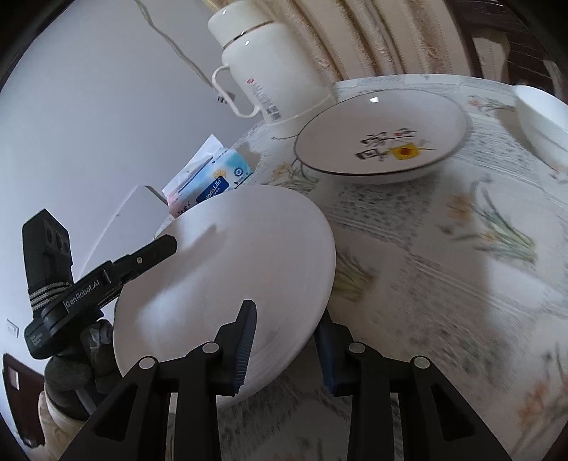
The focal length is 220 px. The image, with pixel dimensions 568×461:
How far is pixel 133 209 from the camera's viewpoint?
2.292 feet

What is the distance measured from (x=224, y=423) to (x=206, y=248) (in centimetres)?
16.5

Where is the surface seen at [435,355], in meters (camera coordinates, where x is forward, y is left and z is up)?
(0.084, -0.078, -0.055)

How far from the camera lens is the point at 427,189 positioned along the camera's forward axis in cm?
14.0

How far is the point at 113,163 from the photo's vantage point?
0.591 meters

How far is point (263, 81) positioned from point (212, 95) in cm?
68.8

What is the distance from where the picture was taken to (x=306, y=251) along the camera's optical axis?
137mm

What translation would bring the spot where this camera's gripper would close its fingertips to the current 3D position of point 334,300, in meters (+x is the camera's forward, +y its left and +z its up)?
(0.005, -0.030, 0.004)

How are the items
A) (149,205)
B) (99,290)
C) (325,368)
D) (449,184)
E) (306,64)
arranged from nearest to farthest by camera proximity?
(325,368) < (99,290) < (449,184) < (306,64) < (149,205)

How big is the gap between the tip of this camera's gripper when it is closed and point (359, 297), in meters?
0.045

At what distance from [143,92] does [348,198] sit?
2.945ft

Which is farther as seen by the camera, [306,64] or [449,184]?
[306,64]

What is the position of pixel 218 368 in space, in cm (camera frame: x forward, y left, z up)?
(6.8, 2.4, -4.3)

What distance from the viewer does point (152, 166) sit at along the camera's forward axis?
696 mm

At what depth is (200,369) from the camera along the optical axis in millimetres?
63

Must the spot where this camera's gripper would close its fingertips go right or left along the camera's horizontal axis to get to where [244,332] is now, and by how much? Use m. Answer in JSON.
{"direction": "left", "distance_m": 0.019}

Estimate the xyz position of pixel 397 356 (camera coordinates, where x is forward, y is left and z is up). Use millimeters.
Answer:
(95, -60, -57)

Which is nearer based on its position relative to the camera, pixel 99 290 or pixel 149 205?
pixel 99 290

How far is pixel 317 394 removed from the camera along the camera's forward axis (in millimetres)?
104

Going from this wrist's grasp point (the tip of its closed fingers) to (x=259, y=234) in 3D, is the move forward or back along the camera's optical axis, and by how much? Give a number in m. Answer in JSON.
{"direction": "forward", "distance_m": 0.056}

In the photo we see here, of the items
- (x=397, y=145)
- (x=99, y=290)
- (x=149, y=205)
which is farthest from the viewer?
(x=149, y=205)

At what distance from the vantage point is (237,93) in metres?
0.769

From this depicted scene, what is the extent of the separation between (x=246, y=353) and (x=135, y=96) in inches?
37.37

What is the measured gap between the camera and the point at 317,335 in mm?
93

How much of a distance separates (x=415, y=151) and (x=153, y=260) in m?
0.250

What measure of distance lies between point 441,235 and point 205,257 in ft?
0.688

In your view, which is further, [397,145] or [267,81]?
[267,81]
